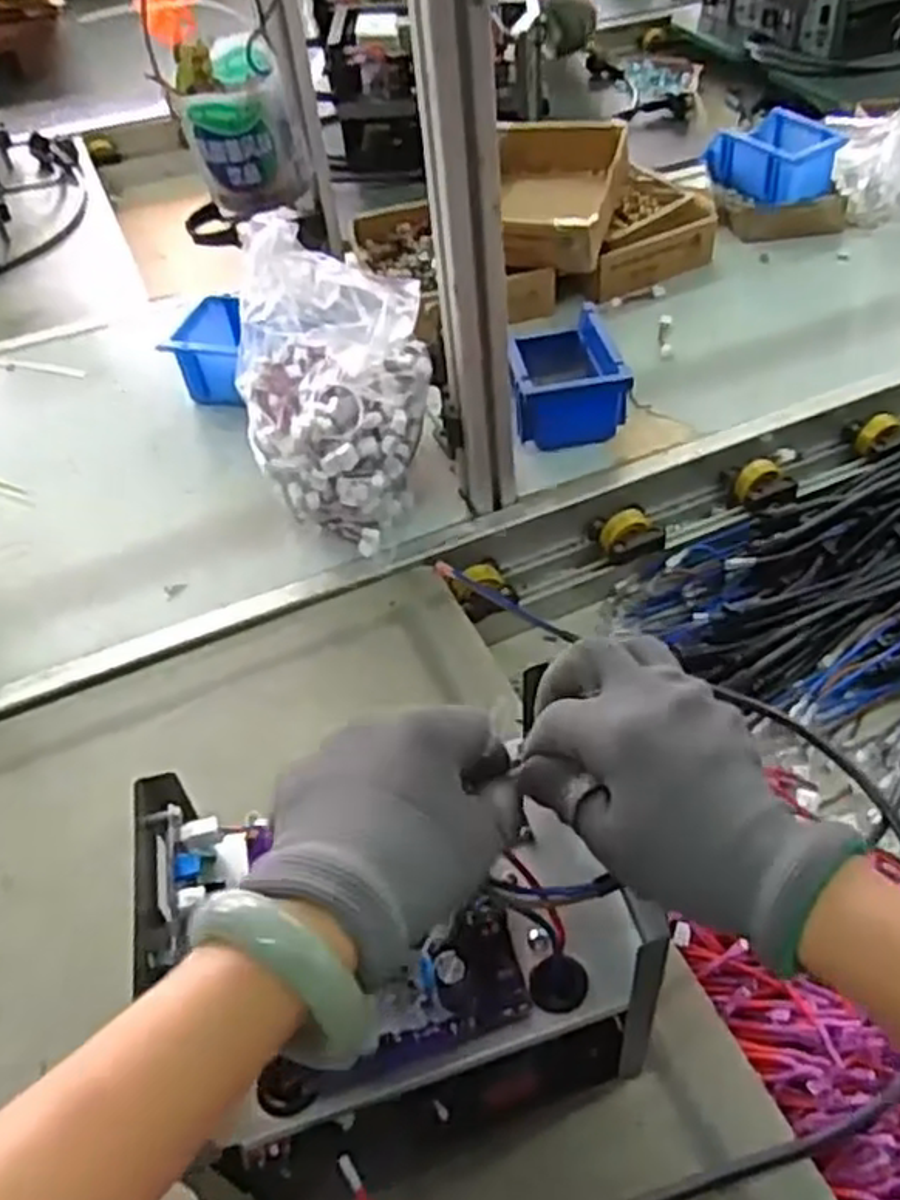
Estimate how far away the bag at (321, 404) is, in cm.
76.8
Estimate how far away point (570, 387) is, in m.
0.84
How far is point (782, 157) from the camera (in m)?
1.13
